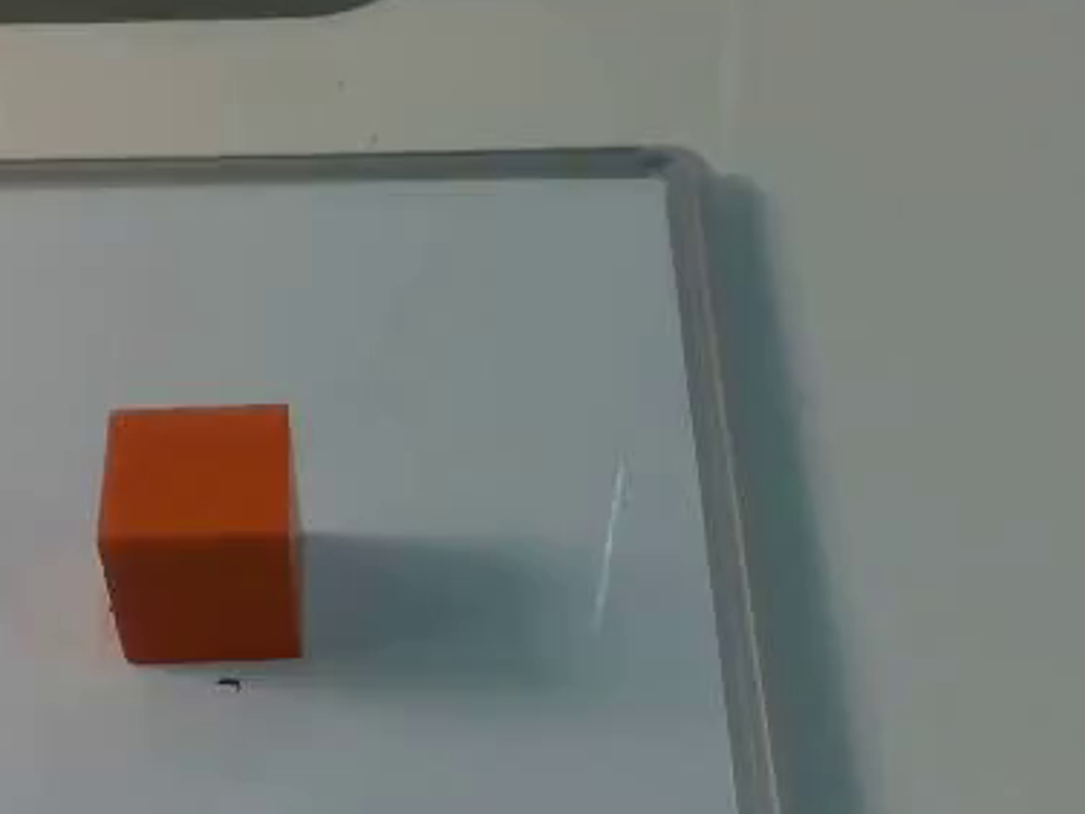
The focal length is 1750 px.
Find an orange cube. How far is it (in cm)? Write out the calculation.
Pixel: (197, 518)
Edge pixels: (194, 407), (202, 658)
Apparent size = √((202 - 194)² + (658 - 407)²) = 251 px
Physical size ≈ 6.7 cm
Distance = focal length × physical size / apparent size = 1750 × 6.7 / 251 = 46.7 cm
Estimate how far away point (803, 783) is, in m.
0.456
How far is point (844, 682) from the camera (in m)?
0.479
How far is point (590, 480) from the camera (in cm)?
52.5
